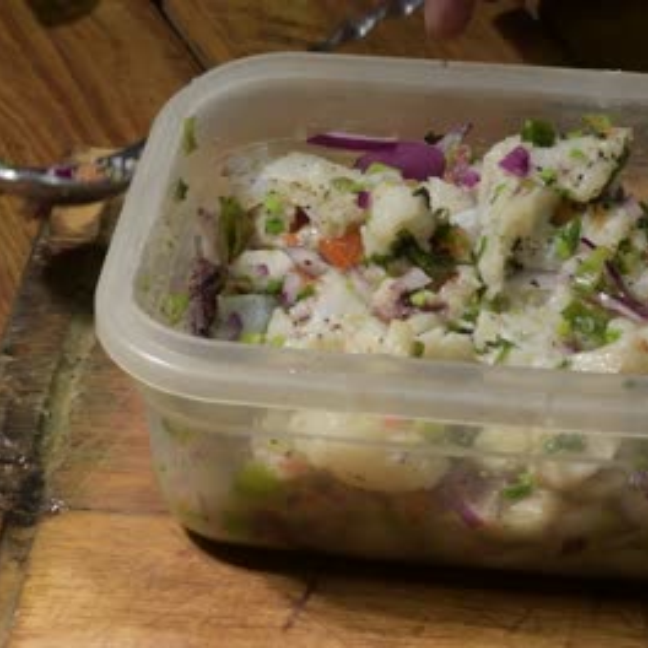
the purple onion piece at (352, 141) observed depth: 55.5 centimeters
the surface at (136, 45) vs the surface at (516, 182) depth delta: 15.2 centimeters
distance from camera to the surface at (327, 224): 51.8 centimeters
